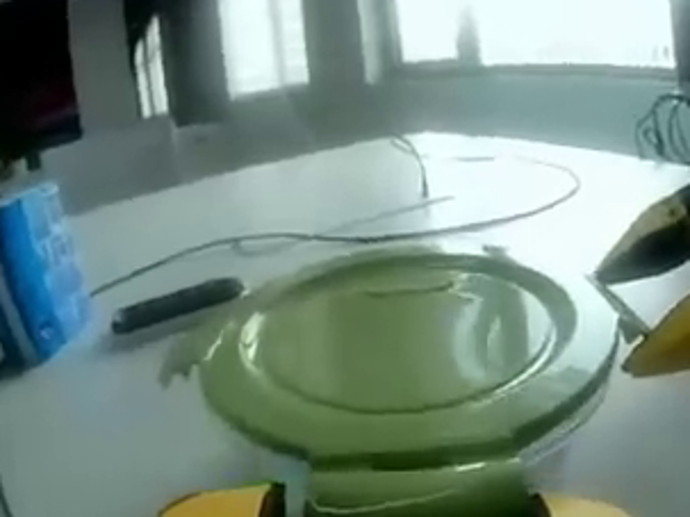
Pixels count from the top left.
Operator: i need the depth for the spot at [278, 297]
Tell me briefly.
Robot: 22.5 cm.
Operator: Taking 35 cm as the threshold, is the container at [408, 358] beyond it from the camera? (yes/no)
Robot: No
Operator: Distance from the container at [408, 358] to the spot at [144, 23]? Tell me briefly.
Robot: Just about 596.9 cm.
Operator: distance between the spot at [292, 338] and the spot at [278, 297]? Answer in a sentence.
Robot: It comes to 3.9 cm.
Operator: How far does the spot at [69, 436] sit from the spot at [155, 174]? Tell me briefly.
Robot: roughly 127.0 cm
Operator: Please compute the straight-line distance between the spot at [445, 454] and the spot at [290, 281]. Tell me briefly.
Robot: Best guess: 14.0 cm.
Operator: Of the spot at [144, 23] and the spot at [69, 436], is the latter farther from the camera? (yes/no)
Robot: No
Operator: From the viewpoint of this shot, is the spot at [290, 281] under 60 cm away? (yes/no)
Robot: Yes
